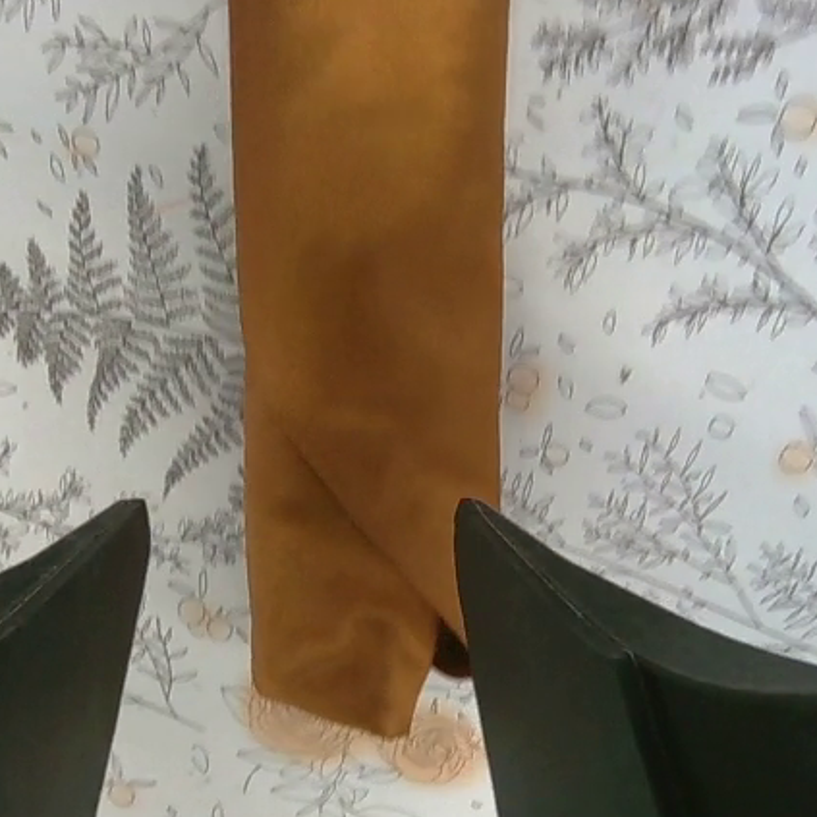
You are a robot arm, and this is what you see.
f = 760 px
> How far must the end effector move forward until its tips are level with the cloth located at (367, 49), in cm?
8.9
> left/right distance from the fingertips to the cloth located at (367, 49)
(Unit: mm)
15 to the right
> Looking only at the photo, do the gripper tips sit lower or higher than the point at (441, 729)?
higher
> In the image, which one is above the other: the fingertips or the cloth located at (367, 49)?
the cloth located at (367, 49)
